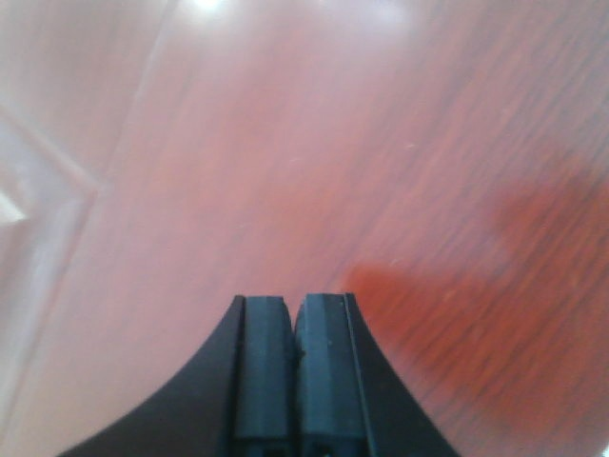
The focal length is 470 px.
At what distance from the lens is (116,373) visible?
218 mm

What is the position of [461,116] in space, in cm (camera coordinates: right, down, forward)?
(4.6, -2.5, 13.1)

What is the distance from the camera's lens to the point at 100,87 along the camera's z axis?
20.7 cm

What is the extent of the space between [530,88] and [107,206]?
17.3 centimetres

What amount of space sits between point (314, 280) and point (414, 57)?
3.01 inches

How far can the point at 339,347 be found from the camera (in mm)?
90

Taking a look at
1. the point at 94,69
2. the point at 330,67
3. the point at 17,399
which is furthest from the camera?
the point at 17,399

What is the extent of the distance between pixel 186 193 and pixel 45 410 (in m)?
0.156

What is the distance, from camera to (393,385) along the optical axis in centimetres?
8.0

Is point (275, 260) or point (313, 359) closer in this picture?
point (313, 359)

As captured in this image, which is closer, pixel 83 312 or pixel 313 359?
pixel 313 359

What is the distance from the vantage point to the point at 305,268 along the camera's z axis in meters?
0.159

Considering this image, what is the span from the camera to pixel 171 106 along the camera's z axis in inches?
7.38

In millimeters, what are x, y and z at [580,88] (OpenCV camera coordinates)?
(71, -30, 117)

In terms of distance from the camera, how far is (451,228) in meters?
0.133

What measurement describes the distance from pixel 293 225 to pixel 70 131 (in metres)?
0.125

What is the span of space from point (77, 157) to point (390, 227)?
152 mm

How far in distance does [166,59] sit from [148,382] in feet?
0.449

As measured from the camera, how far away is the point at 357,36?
0.145 metres

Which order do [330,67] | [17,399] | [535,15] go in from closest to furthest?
[535,15], [330,67], [17,399]

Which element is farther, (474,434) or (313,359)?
(474,434)

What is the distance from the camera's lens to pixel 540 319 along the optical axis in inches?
4.87

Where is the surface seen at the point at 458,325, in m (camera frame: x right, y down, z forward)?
(0.047, 0.034, 0.135)
